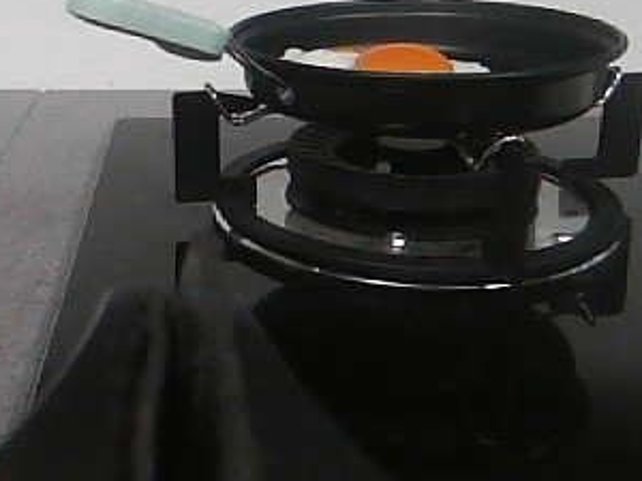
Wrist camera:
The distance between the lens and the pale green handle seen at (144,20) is 36 centimetres.
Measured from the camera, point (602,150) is 51 centimetres away.
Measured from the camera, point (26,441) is 9 centimetres away.
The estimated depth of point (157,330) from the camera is 11 centimetres.
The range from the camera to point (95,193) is 51 centimetres.
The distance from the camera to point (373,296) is 40 centimetres.
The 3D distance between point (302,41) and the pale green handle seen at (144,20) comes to 16 centimetres.
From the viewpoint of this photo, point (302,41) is 51 centimetres away.
